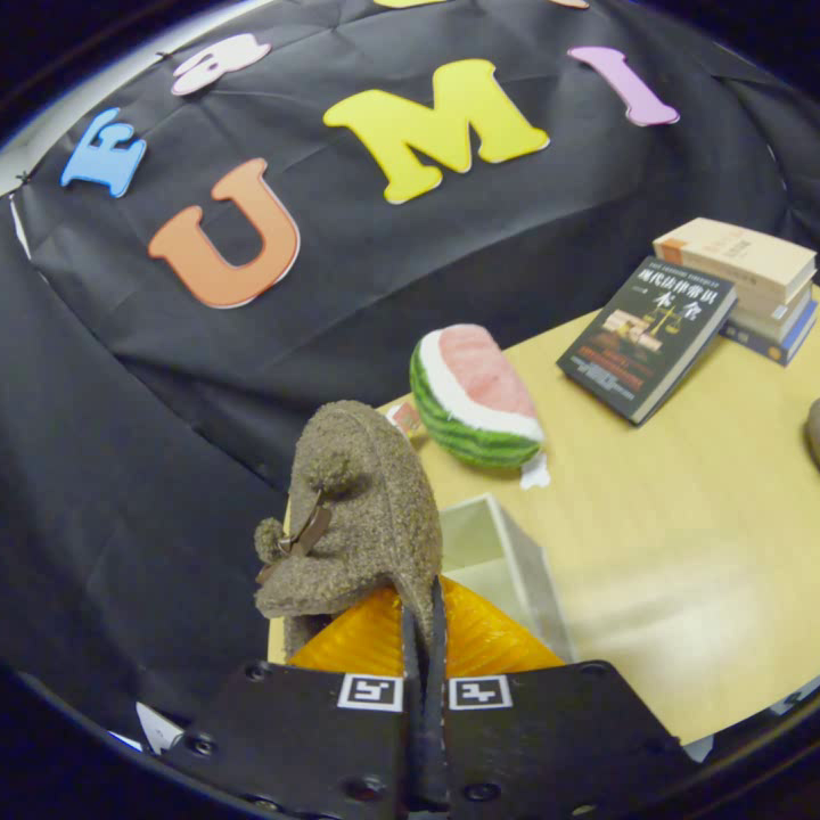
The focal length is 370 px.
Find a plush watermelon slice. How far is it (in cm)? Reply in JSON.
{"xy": [470, 394], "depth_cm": 44.6}
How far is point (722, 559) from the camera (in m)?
0.26
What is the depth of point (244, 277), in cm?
64.0
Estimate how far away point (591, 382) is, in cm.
49.1
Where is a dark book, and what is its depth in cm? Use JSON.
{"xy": [628, 360], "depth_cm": 45.5}
